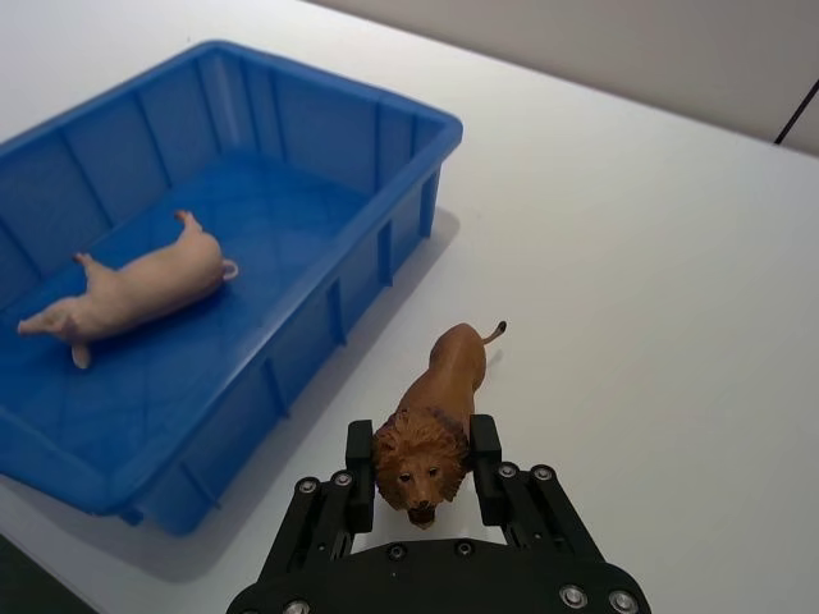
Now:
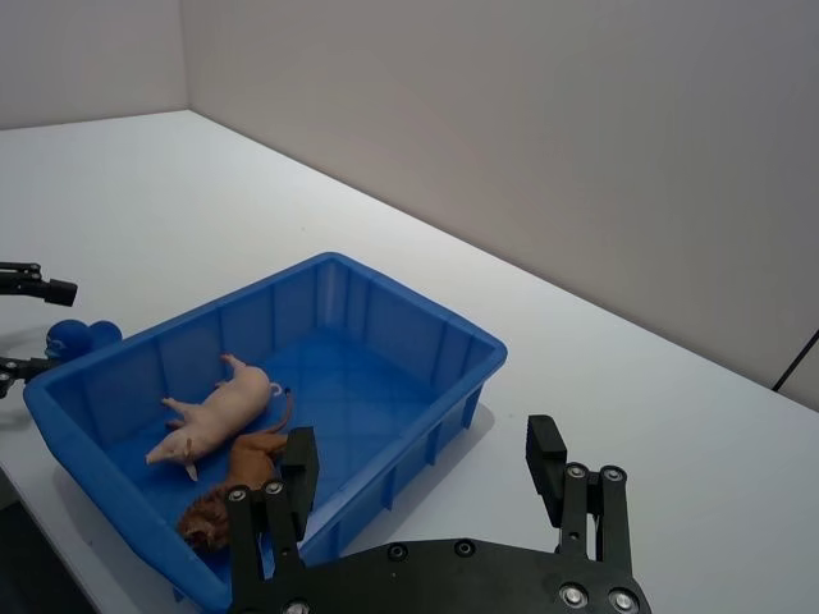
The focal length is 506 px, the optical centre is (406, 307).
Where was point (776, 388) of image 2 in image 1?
[778, 140]
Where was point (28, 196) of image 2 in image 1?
out of view
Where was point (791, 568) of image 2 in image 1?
[809, 324]
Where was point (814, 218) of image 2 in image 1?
out of view
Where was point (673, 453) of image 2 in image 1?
[671, 227]
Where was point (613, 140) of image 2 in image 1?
out of view
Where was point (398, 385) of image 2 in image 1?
[336, 203]
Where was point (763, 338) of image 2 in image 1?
[765, 80]
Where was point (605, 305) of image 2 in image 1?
[574, 78]
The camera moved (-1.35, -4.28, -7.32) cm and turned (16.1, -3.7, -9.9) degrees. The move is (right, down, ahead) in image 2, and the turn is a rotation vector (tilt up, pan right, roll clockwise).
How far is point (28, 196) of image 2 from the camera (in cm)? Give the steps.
In image 1: out of view, so can't triangulate
Estimated depth ~ 58.1 cm
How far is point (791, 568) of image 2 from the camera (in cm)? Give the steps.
In image 1: (809, 324)
Lens distortion: small
With the camera's turn undone = (809, 324) rotated by (-16.1, 3.7, 9.9) degrees = (875, 560)
Parallax in x = 875 - 791 = 84 px
Pixels from centre = 875 - 406 = 469 px
Depth = (focal length * move right - pixels from centre * move ahead) / parallax = (506 * (-1.35) - 469 * (-7.32)) / 84 = (-683.1 - (-3433.08)) / 84 = 2749.98 / 84 = 32.7 cm
